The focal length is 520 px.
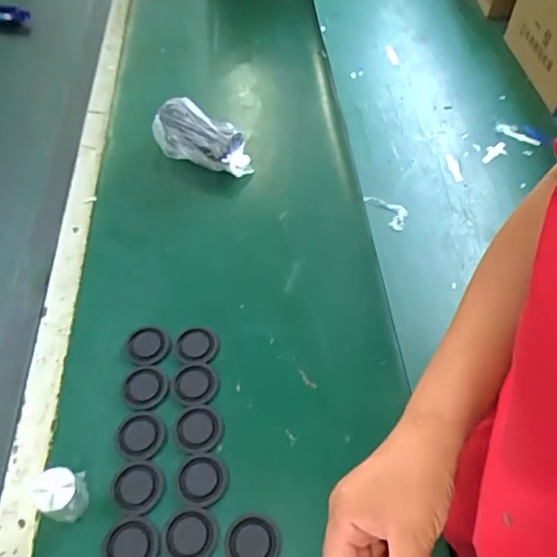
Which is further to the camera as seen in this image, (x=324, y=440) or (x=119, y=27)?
(x=119, y=27)

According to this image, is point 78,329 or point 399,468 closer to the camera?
point 399,468

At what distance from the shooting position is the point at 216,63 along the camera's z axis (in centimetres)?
94.9

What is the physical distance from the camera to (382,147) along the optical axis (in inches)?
72.53

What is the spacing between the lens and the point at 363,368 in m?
0.53

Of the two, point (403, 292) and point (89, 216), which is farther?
point (403, 292)

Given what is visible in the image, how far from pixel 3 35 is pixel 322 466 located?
1.01 metres

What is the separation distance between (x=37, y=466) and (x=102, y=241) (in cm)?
26.2

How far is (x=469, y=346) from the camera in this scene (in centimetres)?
34.2

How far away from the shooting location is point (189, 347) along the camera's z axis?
0.54 metres

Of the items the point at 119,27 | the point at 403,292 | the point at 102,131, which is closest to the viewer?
the point at 102,131

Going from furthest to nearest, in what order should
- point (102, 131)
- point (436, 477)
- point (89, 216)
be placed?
point (102, 131) > point (89, 216) > point (436, 477)

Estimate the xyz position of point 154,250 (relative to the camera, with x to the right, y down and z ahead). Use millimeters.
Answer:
(-149, -33, 621)

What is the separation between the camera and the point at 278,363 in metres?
0.54

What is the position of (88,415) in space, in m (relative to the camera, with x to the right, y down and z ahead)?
(-0.187, 0.135, 0.510)

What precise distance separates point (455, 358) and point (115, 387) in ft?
1.11

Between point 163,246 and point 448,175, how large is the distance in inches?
54.45

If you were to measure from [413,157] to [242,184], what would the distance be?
129.9cm

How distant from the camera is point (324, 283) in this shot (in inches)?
23.58

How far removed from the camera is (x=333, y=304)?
58.2cm

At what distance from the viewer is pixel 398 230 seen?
1.64m

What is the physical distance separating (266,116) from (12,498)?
58.8 cm

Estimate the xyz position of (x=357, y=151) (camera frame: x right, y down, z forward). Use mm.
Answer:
(280, -450, 1832)
